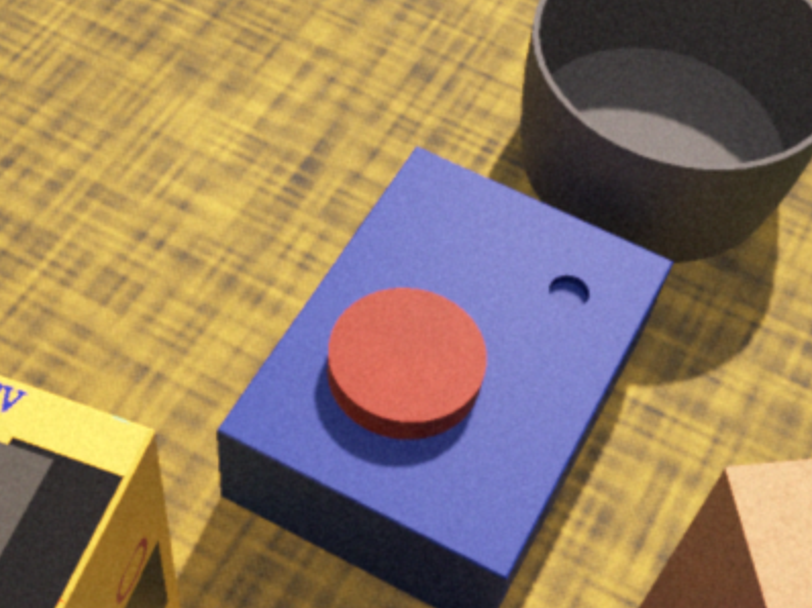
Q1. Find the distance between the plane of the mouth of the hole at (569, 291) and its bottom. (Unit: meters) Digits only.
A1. 0.003

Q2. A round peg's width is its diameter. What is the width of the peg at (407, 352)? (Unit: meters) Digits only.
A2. 0.039

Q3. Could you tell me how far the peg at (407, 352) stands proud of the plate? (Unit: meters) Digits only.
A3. 0.009

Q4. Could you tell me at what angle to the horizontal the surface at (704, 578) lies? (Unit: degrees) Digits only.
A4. 90

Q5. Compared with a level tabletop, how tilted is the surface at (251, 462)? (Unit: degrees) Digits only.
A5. 89

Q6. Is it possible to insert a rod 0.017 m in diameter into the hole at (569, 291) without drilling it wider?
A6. Nope

